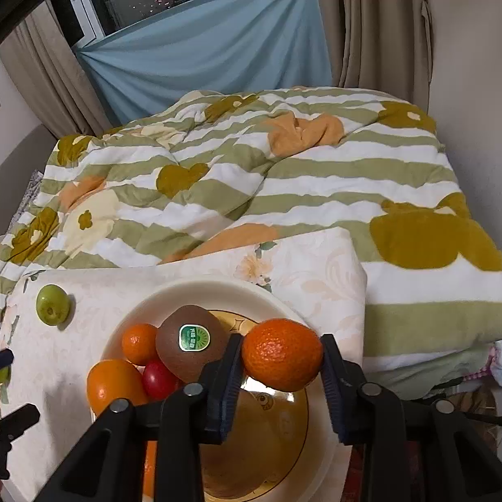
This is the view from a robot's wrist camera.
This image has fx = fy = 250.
Query: Tell which is farther away: the mandarin at column 280, row 351 or the plate at column 244, row 303. Tell me briefly.
Result: The plate is deeper.
Query: With the gripper opened to 71 mm, will the mandarin at column 280, row 351 fit between the fingers?
Result: yep
Query: Can you tell how far the green sticker at column 194, row 336 is from the camera? Tell me briefly.
Result: The camera is 154 mm from the green sticker at column 194, row 336.
